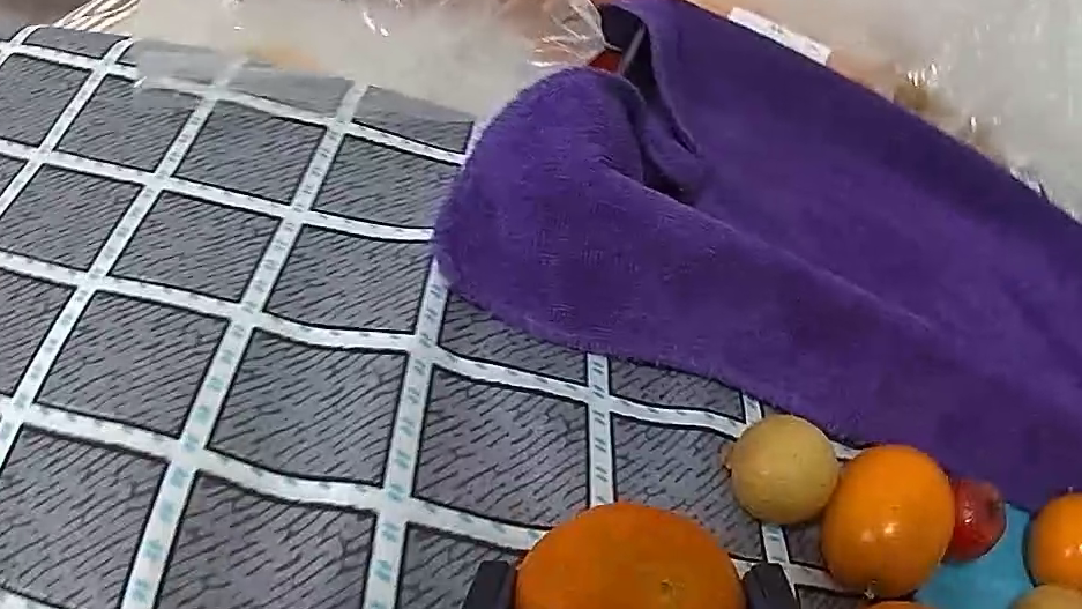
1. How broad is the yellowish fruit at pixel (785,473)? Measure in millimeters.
approx. 25mm
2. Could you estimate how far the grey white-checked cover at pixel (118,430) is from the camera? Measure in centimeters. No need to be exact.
approx. 11cm
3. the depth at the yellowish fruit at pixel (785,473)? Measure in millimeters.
approx. 150mm
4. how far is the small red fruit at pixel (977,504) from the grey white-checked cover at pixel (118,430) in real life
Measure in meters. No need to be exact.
approx. 0.20m
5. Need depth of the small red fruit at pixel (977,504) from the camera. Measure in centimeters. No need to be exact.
approx. 16cm
